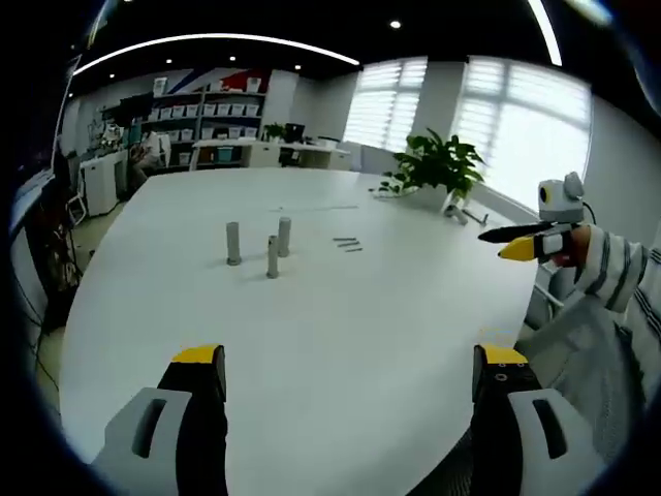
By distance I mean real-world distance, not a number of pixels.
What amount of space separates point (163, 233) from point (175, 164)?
16.180ft

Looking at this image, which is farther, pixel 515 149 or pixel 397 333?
pixel 515 149

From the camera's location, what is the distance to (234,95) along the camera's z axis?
3.458m

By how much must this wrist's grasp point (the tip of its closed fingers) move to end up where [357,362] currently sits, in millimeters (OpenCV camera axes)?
(10, 60, 100)

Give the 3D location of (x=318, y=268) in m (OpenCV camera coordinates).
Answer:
(-0.044, 0.025, 0.354)

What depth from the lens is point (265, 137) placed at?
116.18 inches

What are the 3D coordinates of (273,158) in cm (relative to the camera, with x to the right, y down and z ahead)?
(-94.6, -123.1, 256.9)

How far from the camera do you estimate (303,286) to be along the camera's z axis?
30.5cm

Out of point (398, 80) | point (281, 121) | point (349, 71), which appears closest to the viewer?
point (398, 80)

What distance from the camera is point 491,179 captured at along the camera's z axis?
1959 mm

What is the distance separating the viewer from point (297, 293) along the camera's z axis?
0.952 ft

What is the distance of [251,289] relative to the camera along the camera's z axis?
0.899ft

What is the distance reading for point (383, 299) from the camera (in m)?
0.318

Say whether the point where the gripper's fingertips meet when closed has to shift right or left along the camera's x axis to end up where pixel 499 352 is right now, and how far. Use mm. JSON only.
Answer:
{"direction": "right", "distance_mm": 77}

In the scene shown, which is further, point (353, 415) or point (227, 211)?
point (227, 211)

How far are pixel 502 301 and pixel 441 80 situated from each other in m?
3.096

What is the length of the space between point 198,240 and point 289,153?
3.879 meters

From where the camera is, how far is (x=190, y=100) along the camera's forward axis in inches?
116.93

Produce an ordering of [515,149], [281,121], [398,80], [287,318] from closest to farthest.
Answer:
[287,318] < [515,149] < [398,80] < [281,121]

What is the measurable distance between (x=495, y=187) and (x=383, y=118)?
222.7cm

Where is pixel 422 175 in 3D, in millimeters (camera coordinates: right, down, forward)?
(324, -324, 835)

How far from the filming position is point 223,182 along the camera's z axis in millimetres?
677

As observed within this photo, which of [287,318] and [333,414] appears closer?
[333,414]

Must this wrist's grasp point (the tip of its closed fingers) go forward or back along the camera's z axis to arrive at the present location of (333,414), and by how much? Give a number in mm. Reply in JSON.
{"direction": "forward", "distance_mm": 42}

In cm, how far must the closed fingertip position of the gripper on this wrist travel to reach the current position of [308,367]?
10.9

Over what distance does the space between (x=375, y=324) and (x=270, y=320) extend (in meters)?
0.131

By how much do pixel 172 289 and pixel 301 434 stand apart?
242mm
